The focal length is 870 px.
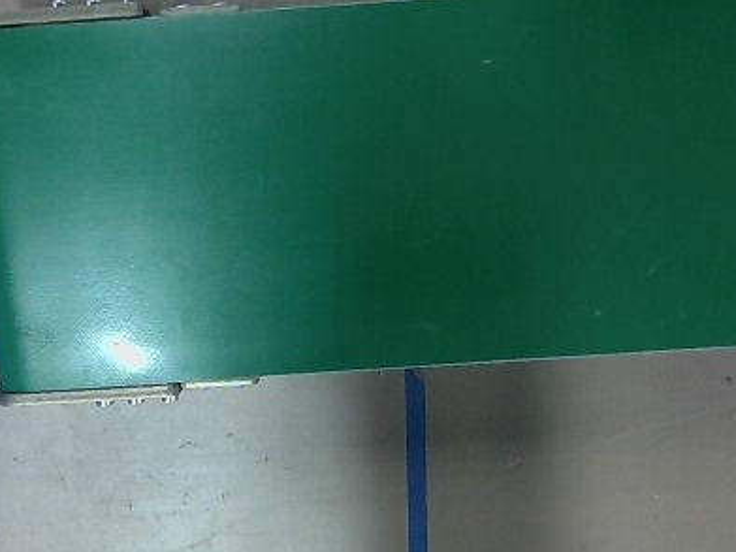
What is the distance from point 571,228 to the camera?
37.2 cm

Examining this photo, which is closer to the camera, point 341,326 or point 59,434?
point 341,326

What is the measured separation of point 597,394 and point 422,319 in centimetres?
13.0

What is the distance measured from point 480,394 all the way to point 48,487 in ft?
0.752

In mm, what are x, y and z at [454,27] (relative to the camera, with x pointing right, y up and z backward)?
(34, 99, -363)

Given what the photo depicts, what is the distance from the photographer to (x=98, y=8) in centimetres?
35.3

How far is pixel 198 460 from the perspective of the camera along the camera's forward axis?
442mm

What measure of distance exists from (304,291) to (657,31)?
0.582 feet

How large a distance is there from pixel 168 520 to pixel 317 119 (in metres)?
0.224

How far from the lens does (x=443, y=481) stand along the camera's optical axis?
0.450 meters

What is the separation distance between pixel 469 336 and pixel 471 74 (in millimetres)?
107

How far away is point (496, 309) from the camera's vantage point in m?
0.373

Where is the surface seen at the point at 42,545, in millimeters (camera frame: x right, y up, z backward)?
(-171, -141, -441)

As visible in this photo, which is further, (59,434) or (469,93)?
(59,434)

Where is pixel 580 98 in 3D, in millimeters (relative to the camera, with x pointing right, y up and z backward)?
(86, 72, -368)

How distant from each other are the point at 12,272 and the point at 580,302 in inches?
9.44

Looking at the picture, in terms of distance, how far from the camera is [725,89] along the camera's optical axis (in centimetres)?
37.2

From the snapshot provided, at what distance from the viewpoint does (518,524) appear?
0.454m

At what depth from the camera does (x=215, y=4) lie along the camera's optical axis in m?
0.423

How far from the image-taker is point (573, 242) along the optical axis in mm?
373

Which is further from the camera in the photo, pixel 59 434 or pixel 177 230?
pixel 59 434
